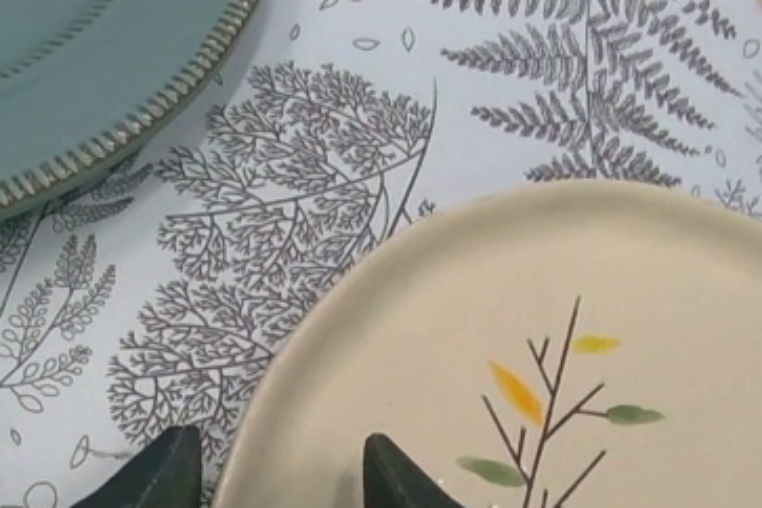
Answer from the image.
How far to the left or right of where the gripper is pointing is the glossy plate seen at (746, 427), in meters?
0.108 m to the right.
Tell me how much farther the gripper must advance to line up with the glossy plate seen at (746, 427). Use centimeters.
Roughly 2.6 cm.
